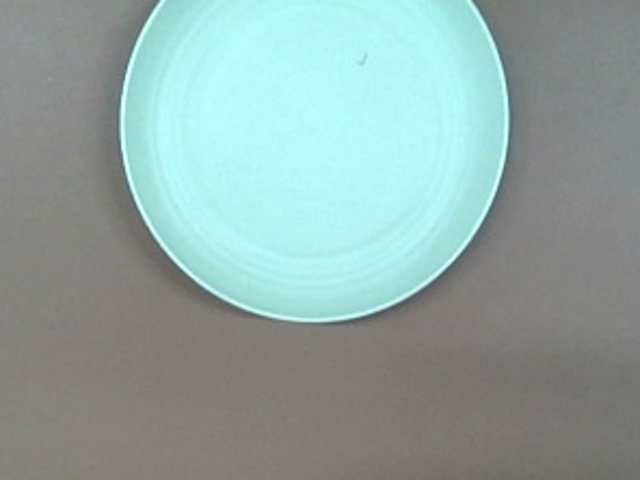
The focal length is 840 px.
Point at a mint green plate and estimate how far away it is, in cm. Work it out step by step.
Pixel: (312, 124)
Edges: (122, 121), (509, 121)
Size in pixels = 509 − 122 = 387 px
Actual size ≈ 22.6 cm
Distance = focal length × actual size ÷ size in pixels = 840 × 22.6 ÷ 387 = 49.1 cm
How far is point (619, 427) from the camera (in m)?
0.556
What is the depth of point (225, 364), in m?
0.544
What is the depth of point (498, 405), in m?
0.552
